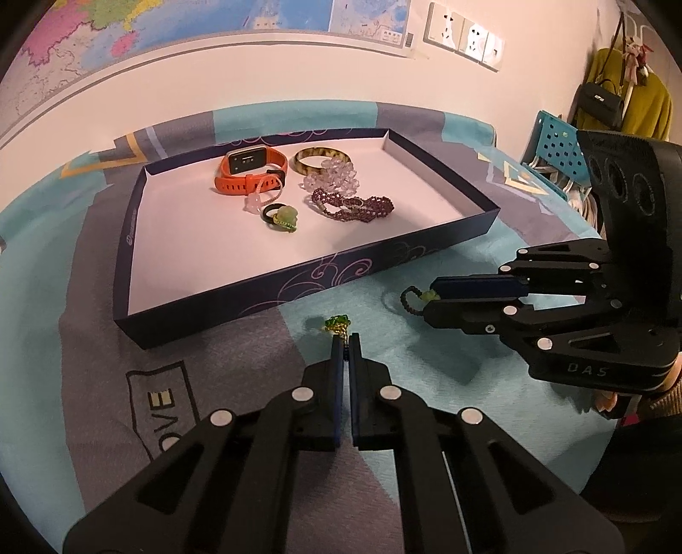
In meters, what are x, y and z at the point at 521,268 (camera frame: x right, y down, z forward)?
(0.108, -0.004, 0.131)

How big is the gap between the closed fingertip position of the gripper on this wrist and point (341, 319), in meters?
0.013

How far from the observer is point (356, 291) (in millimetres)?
163

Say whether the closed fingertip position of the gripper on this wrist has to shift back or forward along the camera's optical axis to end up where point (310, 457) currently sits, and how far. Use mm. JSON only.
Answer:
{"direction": "back", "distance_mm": 32}

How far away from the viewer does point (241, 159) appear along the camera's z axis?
22.6 cm

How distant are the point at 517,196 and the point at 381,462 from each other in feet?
1.226

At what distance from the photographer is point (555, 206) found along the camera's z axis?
0.328m

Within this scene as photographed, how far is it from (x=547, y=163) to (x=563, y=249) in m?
0.827

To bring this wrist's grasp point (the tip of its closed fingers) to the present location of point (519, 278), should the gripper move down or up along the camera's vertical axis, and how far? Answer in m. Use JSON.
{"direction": "up", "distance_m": 0.033}

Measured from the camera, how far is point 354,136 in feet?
0.943

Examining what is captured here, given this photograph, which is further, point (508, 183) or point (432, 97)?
point (432, 97)

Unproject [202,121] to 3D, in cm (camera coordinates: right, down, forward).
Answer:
(-18.0, -19.6, 25.7)

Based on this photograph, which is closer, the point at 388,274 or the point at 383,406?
the point at 383,406

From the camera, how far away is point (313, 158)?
10.73 inches

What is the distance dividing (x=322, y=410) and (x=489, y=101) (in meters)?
0.701

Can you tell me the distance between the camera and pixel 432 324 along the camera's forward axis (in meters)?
0.144

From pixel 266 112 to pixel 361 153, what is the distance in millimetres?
144

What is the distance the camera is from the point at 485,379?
5.24 inches

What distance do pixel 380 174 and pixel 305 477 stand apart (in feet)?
0.895

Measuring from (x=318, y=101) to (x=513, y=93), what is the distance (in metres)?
0.558

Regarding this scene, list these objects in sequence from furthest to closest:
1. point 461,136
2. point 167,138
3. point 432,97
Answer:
point 461,136, point 432,97, point 167,138

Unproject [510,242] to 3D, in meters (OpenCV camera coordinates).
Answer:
(0.171, -0.034, 0.228)

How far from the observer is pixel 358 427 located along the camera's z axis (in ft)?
0.227

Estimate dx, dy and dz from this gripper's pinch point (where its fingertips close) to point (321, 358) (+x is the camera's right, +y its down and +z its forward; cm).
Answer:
(-1.1, 0.9, 0.2)

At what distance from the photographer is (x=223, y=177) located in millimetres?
203

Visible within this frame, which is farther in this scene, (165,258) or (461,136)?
(461,136)

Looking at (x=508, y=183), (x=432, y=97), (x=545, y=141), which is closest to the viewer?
(x=508, y=183)
